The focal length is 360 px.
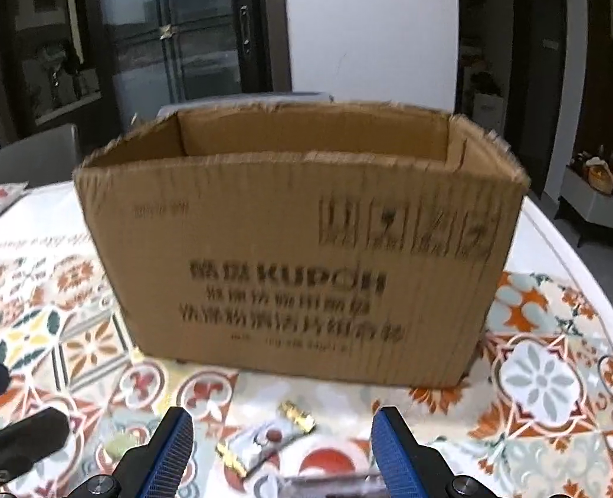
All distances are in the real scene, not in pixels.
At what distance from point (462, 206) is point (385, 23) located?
4.071ft

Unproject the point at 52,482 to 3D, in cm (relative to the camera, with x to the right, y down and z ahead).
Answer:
(-16.5, 14.3, 15.5)

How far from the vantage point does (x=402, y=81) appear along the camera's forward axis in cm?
119.5

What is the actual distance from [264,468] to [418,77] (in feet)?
4.343

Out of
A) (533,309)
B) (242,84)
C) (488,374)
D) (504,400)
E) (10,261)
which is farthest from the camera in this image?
(242,84)

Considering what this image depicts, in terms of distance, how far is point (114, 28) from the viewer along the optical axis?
1207 millimetres

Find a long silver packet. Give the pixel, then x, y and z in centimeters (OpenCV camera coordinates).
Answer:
(330, 492), at (1.4, 12.0, 15.1)

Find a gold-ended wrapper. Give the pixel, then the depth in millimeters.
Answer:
(262, 439), 186 millimeters

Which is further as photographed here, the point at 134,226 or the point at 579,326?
the point at 579,326

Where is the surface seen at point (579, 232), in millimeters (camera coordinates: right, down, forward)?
(1758, -197, 1869)

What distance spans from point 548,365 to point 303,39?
4.121 ft

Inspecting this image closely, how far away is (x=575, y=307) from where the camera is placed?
288mm

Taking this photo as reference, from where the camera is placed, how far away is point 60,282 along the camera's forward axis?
0.345m

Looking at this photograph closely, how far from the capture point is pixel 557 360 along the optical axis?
0.236 meters

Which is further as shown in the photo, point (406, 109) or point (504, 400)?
point (406, 109)

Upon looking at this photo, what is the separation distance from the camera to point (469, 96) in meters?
3.038

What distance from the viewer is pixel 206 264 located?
187 millimetres

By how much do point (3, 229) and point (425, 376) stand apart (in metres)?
0.718

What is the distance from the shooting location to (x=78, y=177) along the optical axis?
0.168 m

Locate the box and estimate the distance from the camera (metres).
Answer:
[306, 262], 0.177 metres
